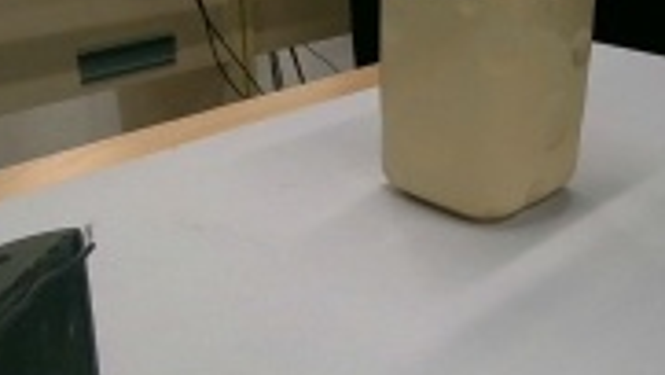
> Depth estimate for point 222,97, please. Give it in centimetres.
176.7 cm
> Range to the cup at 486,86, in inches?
13.5 in
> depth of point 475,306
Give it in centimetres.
31.3 cm
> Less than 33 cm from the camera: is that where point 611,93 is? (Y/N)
N
